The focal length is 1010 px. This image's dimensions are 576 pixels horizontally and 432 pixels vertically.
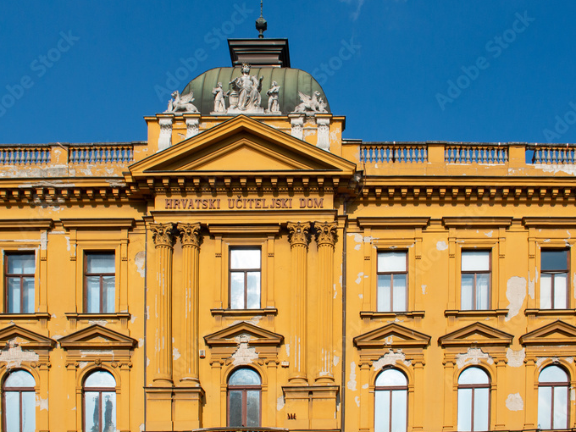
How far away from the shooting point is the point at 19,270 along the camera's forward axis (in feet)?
106

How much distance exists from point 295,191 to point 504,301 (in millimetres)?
7420

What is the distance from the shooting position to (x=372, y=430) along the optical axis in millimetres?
31335

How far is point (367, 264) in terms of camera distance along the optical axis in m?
32.2

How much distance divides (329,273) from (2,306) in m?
10.4

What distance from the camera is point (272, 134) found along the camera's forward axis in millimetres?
31534

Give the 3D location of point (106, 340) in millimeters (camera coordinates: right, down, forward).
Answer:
(-5675, 3877, 31468)

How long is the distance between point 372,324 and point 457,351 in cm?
277

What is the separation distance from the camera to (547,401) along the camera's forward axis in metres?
31.8

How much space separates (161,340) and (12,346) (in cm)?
480

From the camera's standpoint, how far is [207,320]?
31.5m

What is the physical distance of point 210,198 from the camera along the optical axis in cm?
3183

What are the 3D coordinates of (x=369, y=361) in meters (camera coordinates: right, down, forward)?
(2.54, 4.51, 31.57)

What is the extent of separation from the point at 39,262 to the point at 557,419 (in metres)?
17.0

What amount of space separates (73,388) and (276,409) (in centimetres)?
635

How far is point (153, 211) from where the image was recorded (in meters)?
31.7

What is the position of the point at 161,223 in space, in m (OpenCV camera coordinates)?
(-3.97, 0.23, 31.65)

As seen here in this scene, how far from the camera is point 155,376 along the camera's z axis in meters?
30.7
